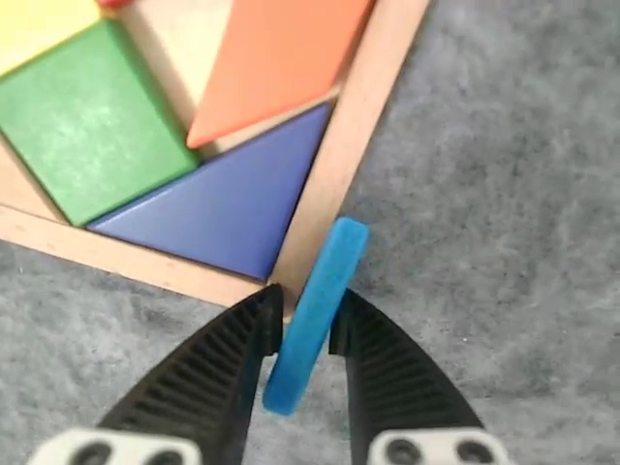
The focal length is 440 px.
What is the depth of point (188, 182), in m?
0.107
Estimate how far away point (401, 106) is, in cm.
10.2
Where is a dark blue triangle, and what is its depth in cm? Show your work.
Pixel: (223, 217)
Edges: (206, 163), (266, 277)
Size in pixels = sqrt((266 - 206)^2 + (277 - 163)^2) = 129 px
Physical size: about 3.4 cm
Distance from the camera = focal length * physical size / size in pixels = 440 * 3.4 / 129 = 11.6 cm
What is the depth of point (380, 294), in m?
0.123
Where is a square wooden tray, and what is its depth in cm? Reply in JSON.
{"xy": [169, 29], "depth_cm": 9.7}
